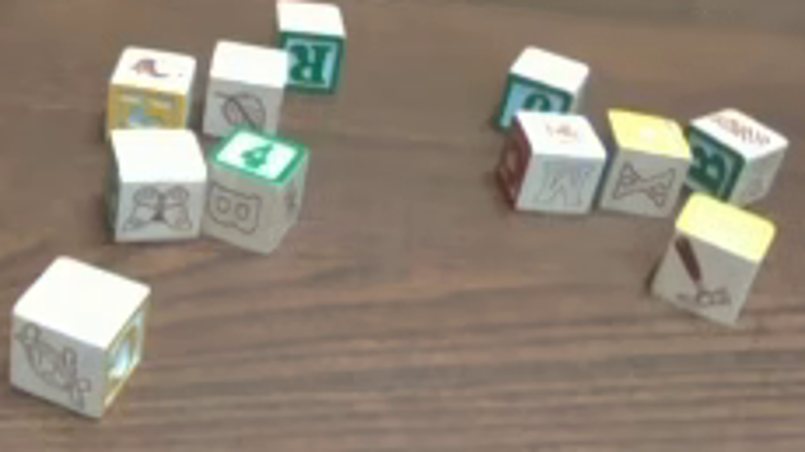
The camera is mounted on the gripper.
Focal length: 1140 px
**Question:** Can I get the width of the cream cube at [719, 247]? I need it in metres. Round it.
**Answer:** around 0.03 metres

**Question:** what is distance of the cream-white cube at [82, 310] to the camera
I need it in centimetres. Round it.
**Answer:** around 32 centimetres

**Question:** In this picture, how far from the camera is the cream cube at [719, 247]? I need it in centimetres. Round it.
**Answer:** around 40 centimetres

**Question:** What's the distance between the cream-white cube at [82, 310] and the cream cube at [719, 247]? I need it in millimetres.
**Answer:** around 225 millimetres

